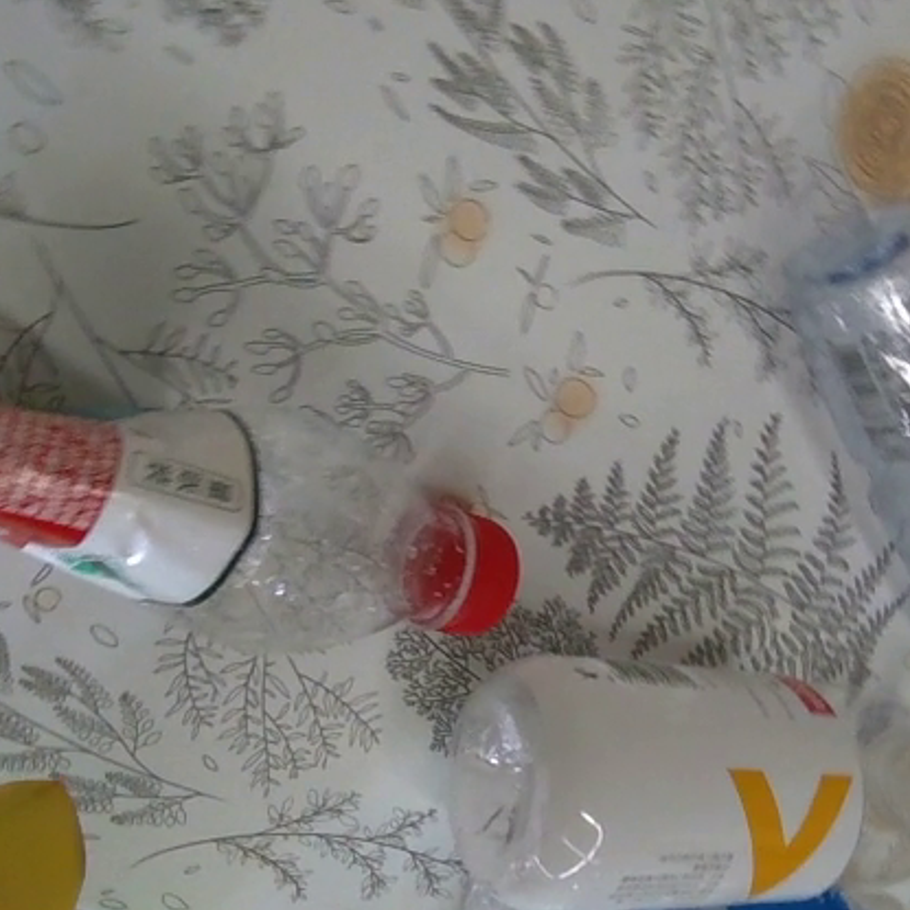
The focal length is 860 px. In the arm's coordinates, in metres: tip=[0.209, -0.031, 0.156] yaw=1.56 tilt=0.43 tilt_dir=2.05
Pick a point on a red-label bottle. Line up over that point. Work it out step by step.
Red-label bottle: at (18, 468)
Going straight down, the gripper lands at: (291, 506)
Offset right in the picture ~ -0.051 m
Offset up in the picture ~ 0.030 m
Picture right, in the arm's axes = (cos(yaw), sin(yaw)) = (cos(1.56), sin(1.56)) = (0.011, 1.000)
Picture up, in the arm's axes = (-sin(yaw), cos(yaw)) = (-1.000, 0.011)
Move = offset right * picture right + offset up * picture up = -0.051 * (0.011, 1.000) + 0.030 * (-1.000, 0.011) = (-0.031, -0.051) m
Target = tip + move = (0.209, -0.031) + (-0.031, -0.051) = (0.178, -0.082) m
Length of the move = sqrt((-0.031)**2 + (-0.051)**2) = 0.060 m
Lined up before the move (within 0.02 m)? 0.060 >= 0.02, so no
